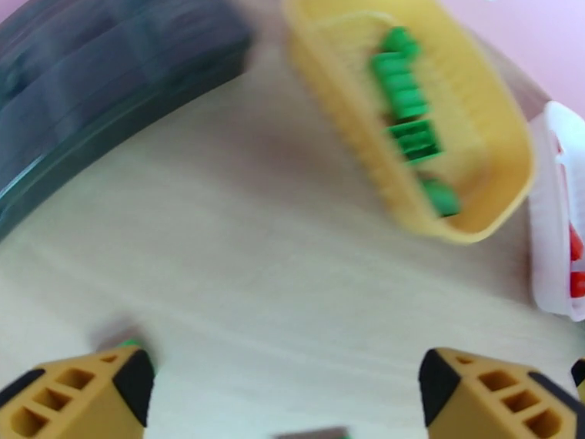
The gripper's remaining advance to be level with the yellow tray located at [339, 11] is 0.272 m.
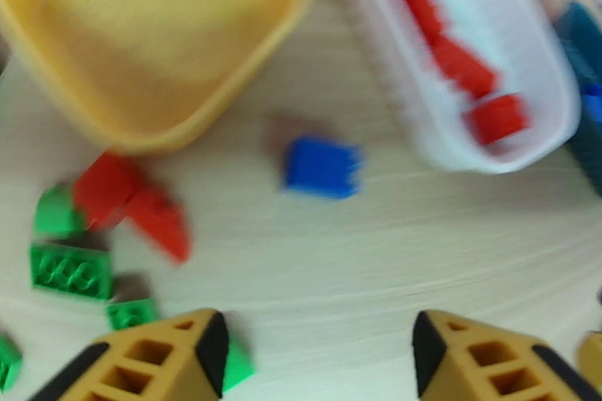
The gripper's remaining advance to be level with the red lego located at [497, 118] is 0.171 m.
